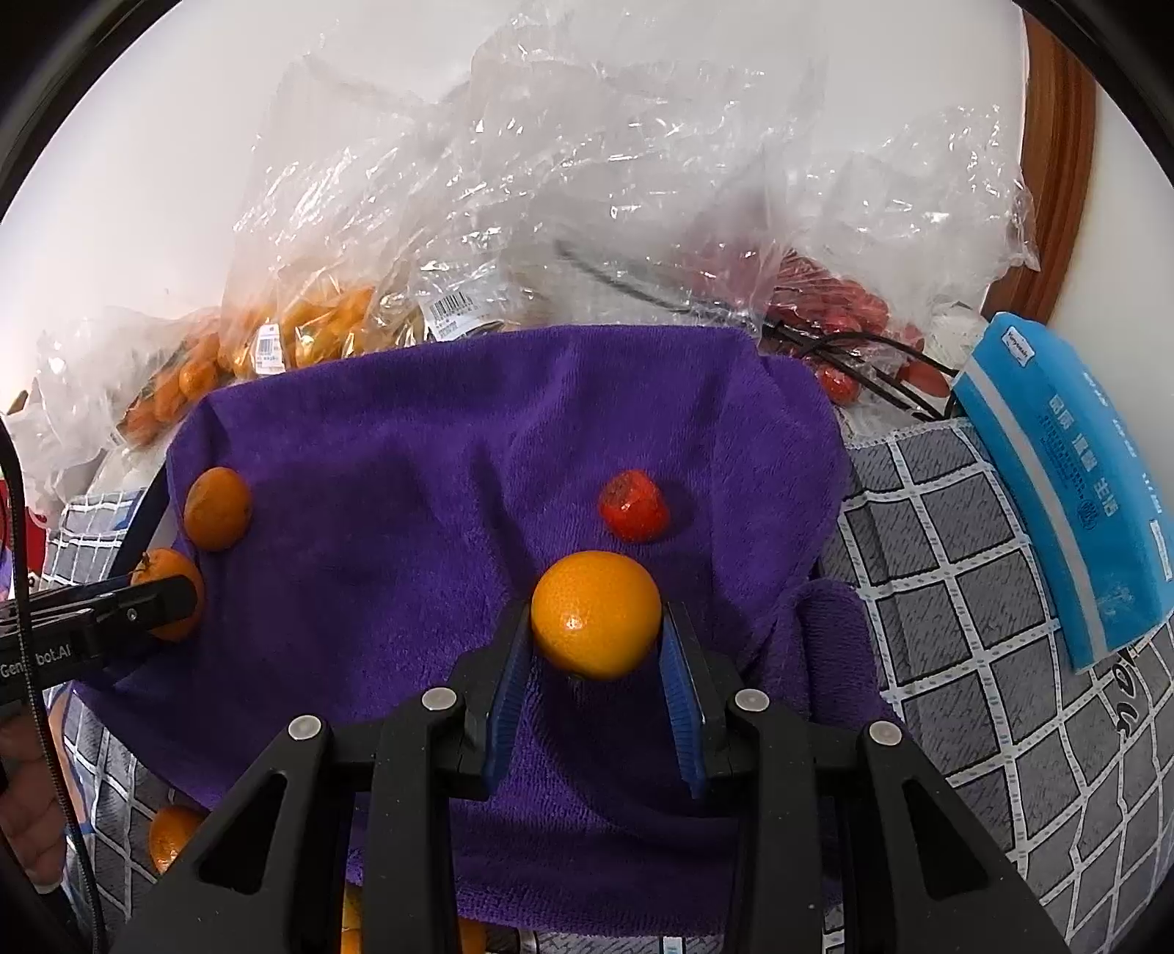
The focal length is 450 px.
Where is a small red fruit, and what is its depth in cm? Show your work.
Position in the image: (633, 507)
Edges: (618, 474), (647, 541)
Span in the image = √((647 − 618)² + (541 − 474)²) = 73 px
Actual span ≈ 2.4 cm
Depth = focal length × actual span ÷ span in the image = 450 × 2.4 ÷ 73 = 14.8 cm
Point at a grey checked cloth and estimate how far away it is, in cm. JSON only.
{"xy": [954, 588], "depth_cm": 12.9}
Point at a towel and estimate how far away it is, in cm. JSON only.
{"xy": [441, 456], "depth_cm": 18.6}
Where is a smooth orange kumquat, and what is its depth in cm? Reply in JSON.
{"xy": [596, 613], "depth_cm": 10.2}
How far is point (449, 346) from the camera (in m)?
0.19
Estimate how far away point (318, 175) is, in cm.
19.3
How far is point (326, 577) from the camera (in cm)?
15.8
